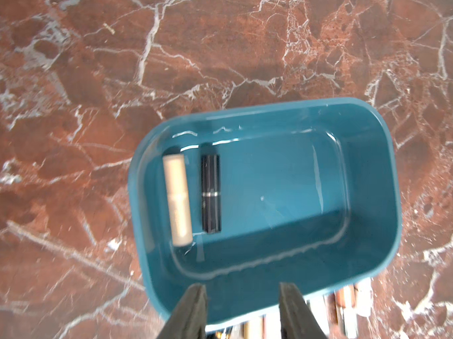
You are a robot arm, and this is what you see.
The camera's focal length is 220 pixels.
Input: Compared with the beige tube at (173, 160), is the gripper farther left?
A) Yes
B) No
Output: B
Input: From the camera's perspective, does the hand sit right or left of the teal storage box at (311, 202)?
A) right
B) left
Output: B
